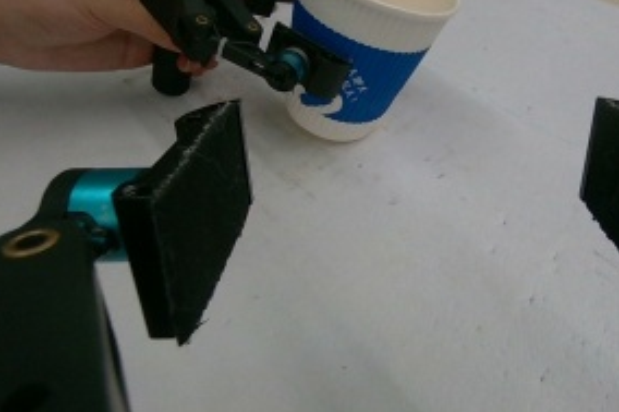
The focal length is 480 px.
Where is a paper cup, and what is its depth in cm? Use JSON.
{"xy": [367, 27], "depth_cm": 21.1}
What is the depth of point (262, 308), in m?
0.197
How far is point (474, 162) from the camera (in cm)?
26.4
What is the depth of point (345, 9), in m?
0.207
